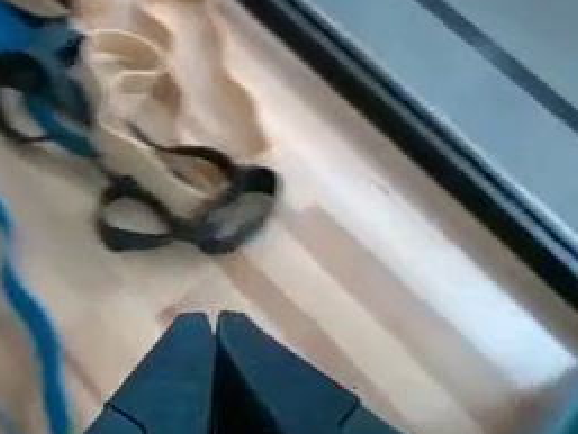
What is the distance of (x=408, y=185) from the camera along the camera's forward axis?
428mm

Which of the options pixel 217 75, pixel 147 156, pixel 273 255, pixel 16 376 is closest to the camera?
pixel 16 376

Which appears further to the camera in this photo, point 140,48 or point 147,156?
point 140,48

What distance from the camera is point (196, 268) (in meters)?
0.355

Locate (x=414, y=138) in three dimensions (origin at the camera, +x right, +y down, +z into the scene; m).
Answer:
(0.069, -0.045, 0.436)

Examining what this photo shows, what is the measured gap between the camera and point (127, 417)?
0.227 ft

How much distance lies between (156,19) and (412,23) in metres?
1.634

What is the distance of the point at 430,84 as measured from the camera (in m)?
1.857

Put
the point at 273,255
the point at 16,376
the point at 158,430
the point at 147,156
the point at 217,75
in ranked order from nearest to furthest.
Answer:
the point at 158,430 < the point at 16,376 < the point at 147,156 < the point at 273,255 < the point at 217,75

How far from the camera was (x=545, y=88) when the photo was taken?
1.983 meters

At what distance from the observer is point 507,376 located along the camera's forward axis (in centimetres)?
38.6

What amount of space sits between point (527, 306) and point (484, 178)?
73 millimetres

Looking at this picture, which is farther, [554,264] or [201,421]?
[554,264]

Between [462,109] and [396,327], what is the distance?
5.061 ft

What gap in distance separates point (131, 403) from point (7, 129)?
12.28 inches

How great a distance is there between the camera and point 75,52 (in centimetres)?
37.4

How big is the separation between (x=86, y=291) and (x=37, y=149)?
8.2cm

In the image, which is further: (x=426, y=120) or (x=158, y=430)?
(x=426, y=120)

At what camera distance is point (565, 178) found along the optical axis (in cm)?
183.6

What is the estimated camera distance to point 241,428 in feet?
0.275

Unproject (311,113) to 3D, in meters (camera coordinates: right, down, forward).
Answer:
(0.011, -0.060, 0.432)

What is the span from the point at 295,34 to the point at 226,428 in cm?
38.4

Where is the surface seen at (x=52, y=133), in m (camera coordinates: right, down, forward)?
(-0.119, -0.042, 0.354)
